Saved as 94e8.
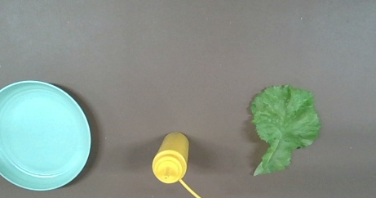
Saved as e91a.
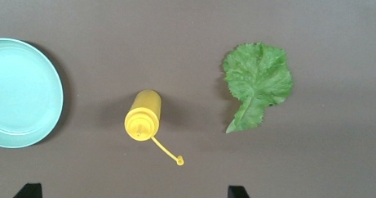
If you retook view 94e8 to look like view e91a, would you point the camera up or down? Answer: down
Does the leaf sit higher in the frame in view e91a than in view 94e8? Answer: yes
